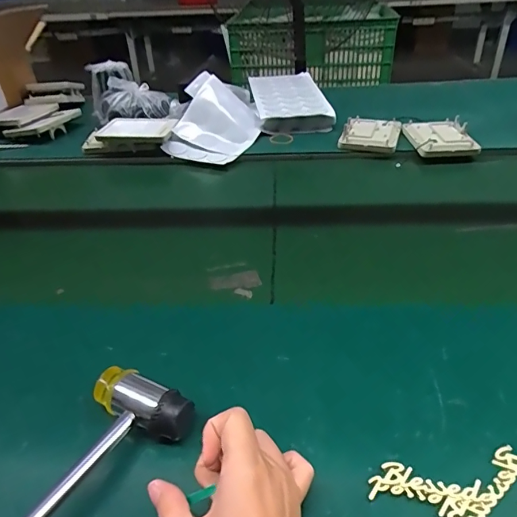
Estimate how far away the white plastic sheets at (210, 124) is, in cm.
83.6
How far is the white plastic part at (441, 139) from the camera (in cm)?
79.1
